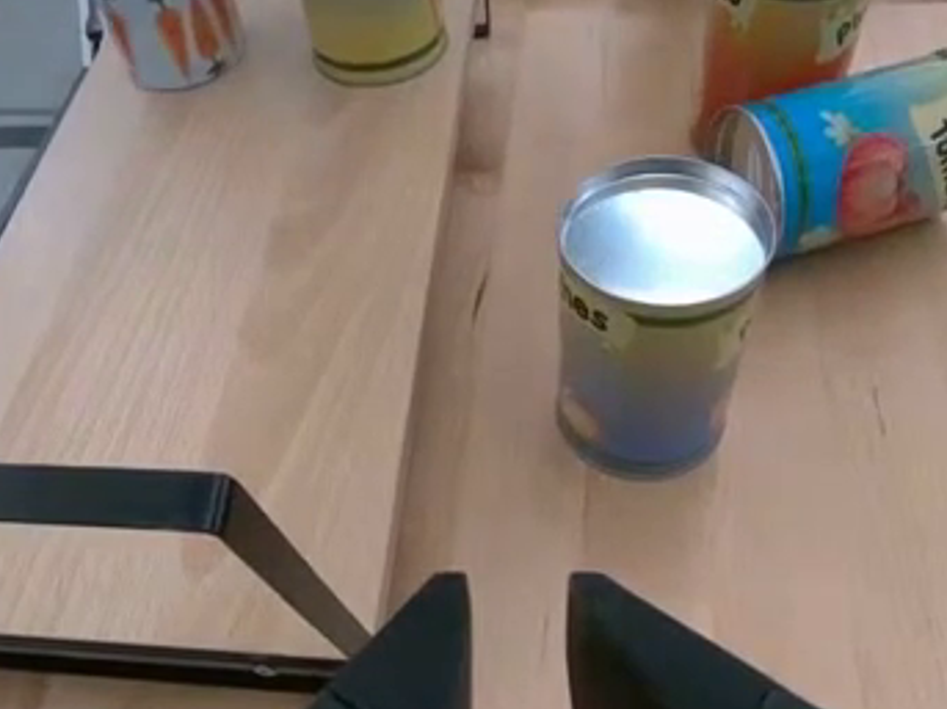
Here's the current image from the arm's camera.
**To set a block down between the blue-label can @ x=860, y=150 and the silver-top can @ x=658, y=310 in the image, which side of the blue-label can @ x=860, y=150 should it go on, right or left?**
left

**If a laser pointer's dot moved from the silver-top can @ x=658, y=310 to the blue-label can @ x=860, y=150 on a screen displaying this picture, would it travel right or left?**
right

